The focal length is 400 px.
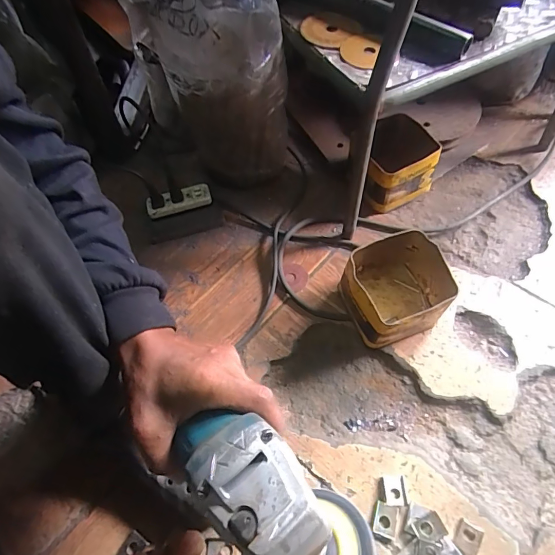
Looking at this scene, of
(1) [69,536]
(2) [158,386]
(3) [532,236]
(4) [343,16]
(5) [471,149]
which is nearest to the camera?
(2) [158,386]

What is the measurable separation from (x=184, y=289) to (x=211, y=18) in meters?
0.370

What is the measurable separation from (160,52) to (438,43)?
36.5cm

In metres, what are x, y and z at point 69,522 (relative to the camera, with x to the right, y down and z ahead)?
(-0.247, 0.290, 0.474)

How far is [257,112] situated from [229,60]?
0.092m

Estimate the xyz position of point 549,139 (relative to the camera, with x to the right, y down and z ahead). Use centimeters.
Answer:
(51.4, -26.1, 75.7)

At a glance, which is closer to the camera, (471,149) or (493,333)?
(493,333)

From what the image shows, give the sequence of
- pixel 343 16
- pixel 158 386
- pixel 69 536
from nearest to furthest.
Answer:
pixel 158 386 < pixel 69 536 < pixel 343 16

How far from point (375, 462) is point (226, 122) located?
50.9 centimetres

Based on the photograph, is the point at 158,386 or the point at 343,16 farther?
the point at 343,16

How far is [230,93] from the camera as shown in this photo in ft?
1.823

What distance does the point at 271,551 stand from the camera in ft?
0.706

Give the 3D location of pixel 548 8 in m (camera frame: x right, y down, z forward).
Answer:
(0.400, -0.397, 0.592)

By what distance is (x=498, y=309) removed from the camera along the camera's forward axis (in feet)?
1.936

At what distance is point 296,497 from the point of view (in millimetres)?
231

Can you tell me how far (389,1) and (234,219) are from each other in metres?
0.386

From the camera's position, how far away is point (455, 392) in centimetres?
52.9

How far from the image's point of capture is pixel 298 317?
1.953ft

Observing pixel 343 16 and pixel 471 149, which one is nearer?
pixel 343 16

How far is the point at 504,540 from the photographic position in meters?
0.441

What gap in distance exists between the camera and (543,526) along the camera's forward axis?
45.2cm

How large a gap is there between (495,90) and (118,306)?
2.865ft

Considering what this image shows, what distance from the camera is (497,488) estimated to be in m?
0.480
